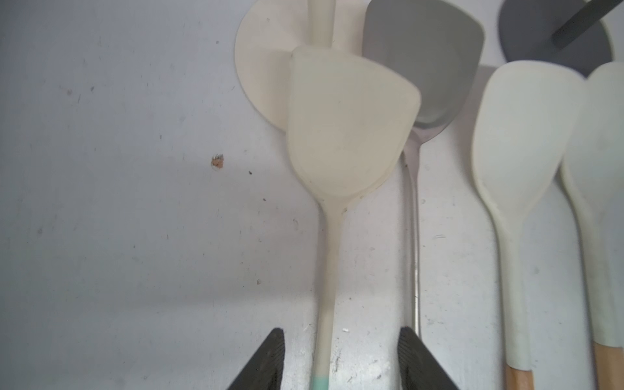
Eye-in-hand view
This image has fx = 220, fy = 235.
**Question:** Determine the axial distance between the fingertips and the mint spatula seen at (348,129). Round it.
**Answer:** 11 centimetres

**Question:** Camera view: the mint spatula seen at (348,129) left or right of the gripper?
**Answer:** Right

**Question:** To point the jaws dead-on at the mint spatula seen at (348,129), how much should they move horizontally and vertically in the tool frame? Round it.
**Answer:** Right by 1 centimetre, up by 6 centimetres

